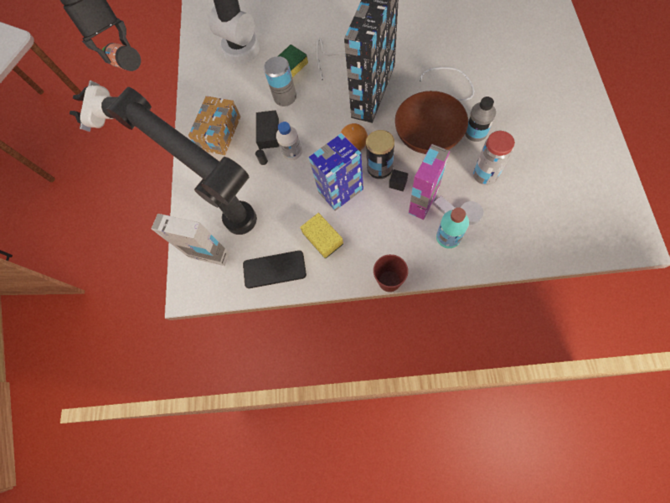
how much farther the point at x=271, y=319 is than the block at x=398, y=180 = 577 mm
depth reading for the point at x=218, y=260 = 985 mm
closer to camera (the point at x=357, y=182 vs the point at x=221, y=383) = The point at x=357, y=182
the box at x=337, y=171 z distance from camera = 901 mm
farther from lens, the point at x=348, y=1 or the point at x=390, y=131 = The point at x=348, y=1
